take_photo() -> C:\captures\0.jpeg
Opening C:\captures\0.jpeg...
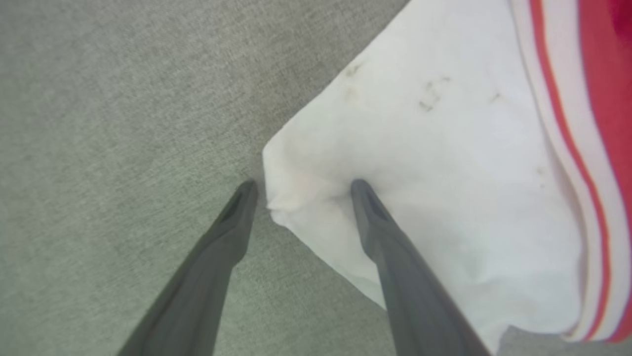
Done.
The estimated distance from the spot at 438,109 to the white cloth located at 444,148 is 1.6 cm.
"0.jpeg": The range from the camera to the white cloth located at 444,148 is 9.4 cm.
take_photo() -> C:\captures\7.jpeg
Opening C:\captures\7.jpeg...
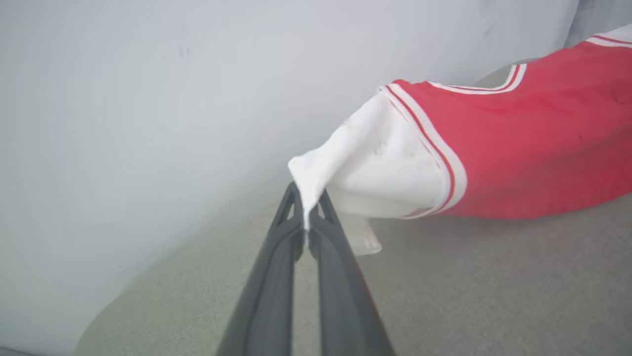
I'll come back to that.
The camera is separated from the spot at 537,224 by 27.4 cm.
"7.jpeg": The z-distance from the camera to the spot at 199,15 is 36.1 cm.
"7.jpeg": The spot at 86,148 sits 39.9 cm from the camera.
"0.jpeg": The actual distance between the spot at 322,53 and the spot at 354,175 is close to 4.8 cm.
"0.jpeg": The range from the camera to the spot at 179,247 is 10.4 cm.
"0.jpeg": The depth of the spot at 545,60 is 8.4 cm.
